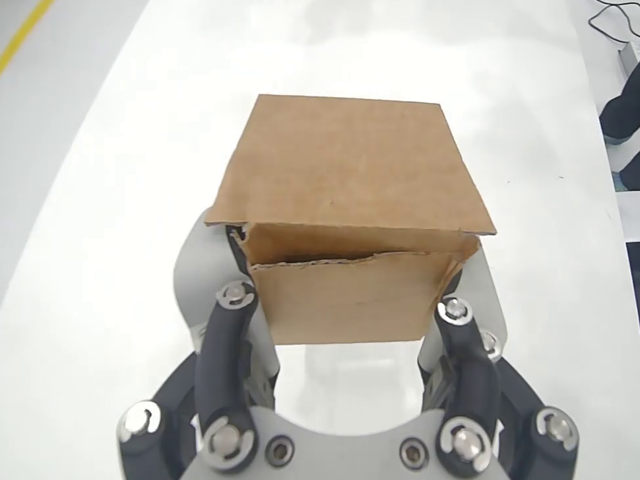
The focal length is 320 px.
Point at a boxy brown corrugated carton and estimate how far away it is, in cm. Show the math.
Position in the image: (359, 205)
Opposite edges: (206, 216), (494, 229)
Size in pixels = √((494 - 206)² + (229 - 216)²) = 288 px
True size ≈ 8.2 cm
Distance = focal length × true size / size in pixels = 320 × 8.2 / 288 = 9.1 cm
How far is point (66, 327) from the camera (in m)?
0.283
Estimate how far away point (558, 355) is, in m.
0.248
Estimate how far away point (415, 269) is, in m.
0.101
